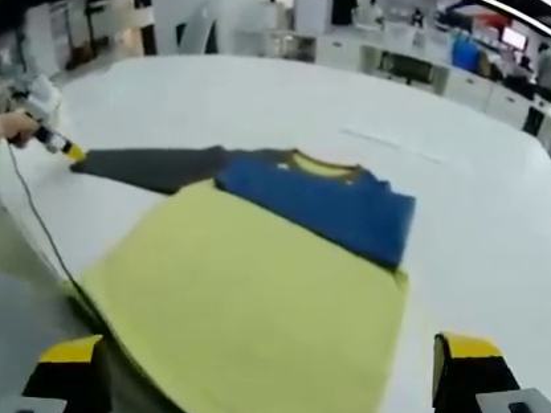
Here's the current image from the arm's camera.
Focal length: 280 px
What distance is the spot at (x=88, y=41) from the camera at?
4232 mm
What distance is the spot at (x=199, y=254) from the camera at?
331 mm
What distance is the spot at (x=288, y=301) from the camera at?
286 mm
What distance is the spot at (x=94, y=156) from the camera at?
520 mm
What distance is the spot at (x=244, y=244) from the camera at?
345 mm
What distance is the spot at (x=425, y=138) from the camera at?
611 mm
